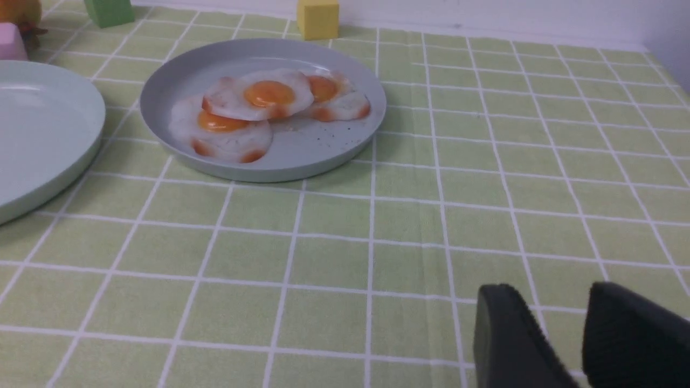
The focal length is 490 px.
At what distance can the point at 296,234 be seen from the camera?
0.30 m

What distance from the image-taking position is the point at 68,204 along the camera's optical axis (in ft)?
1.01

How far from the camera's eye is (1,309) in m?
0.25

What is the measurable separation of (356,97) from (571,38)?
0.941ft

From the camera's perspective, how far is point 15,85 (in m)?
0.39

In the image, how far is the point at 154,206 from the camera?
31.2 cm

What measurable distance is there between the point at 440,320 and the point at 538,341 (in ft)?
0.60

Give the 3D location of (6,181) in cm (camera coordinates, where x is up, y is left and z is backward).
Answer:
(1.4, 22.5, -31.6)

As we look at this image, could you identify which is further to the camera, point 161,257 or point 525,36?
point 525,36

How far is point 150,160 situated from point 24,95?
0.434ft

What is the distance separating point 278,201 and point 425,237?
0.10 meters

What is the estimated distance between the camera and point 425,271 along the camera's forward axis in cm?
28.9

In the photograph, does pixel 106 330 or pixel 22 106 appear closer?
pixel 106 330

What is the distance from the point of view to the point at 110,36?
1.545 feet

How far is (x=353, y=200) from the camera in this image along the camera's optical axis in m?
0.33

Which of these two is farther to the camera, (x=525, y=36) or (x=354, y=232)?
(x=525, y=36)

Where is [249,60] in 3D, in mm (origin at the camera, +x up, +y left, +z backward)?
(130, 96, -446)
